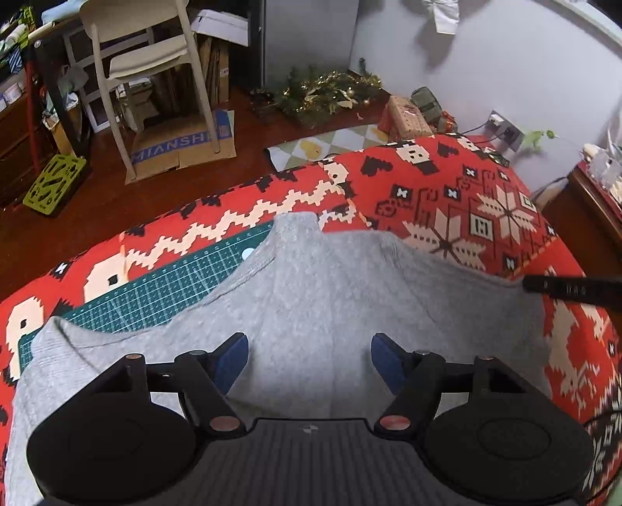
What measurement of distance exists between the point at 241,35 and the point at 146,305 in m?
1.340

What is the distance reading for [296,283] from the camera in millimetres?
211

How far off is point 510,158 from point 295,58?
1082mm

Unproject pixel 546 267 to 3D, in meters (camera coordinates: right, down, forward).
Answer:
(0.279, -0.005, 0.260)

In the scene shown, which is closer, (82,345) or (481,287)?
(82,345)

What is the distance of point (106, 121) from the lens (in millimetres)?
1127

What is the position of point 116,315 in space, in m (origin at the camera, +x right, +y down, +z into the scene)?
(-0.163, 0.036, 0.199)

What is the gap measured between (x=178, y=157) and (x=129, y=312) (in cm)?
101.3

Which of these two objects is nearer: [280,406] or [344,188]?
[280,406]

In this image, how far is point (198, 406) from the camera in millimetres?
67

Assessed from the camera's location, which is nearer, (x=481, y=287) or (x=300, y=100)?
(x=481, y=287)

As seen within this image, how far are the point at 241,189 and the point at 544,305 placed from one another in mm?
342

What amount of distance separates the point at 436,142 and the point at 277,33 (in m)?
1.142

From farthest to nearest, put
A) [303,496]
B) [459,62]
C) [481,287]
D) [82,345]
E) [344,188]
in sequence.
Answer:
[459,62] → [344,188] → [481,287] → [82,345] → [303,496]

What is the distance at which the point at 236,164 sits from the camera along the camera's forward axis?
3.330 feet

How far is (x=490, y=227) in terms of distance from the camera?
280 mm

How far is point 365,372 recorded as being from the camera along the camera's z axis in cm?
19.3

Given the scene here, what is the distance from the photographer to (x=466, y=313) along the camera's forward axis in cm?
22.2

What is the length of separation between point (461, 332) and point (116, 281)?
301 mm

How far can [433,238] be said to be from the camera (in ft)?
0.866

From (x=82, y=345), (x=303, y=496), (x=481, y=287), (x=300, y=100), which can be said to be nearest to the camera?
(x=303, y=496)

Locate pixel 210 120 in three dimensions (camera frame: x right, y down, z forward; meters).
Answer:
(-0.368, -0.546, 0.900)

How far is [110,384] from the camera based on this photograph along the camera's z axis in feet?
0.234
